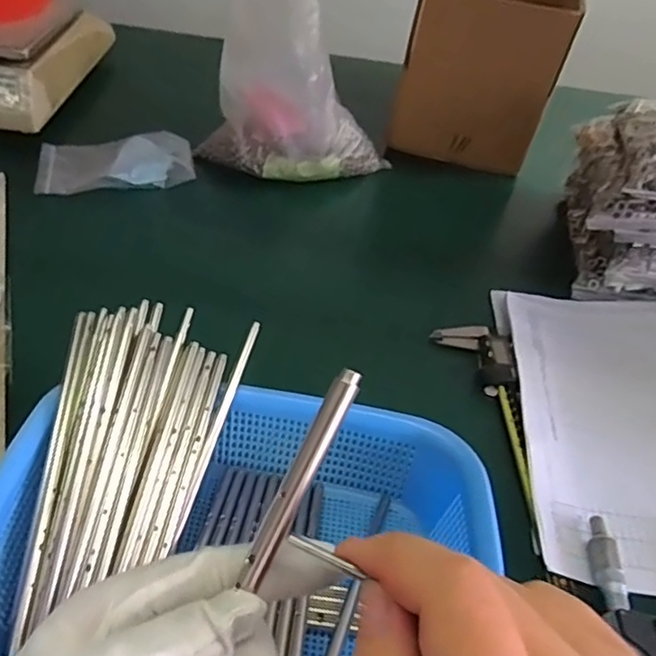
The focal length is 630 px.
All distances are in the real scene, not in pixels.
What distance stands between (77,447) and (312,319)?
460mm

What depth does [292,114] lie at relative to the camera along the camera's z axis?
2.347 ft

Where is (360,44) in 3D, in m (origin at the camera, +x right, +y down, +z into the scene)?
(0.084, -0.796, 1.877)

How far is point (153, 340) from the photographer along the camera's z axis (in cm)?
41.8

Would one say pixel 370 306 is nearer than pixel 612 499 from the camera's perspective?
No

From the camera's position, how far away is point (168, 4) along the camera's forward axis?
192.3 cm

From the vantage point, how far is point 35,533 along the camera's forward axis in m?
0.345

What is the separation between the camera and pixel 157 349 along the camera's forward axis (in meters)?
0.417

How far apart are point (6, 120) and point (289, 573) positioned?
2.446 feet

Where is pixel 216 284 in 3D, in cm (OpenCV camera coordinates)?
(-13.8, -5.3, 77.8)

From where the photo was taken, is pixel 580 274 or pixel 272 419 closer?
pixel 272 419

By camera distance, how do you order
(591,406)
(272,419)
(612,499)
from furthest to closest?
(591,406) > (612,499) > (272,419)

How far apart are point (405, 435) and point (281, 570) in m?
0.242

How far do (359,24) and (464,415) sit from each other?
157.2 centimetres

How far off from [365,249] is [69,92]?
44.5 centimetres

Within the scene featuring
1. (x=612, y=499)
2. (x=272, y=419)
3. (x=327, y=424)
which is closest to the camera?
(x=327, y=424)

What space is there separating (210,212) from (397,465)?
0.444m

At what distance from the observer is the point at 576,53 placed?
3.925 ft

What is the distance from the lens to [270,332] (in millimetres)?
800

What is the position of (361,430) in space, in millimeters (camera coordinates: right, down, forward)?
(22, 71, 433)

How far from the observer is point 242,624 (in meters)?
0.178

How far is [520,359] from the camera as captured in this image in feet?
1.848

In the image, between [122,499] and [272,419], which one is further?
[272,419]
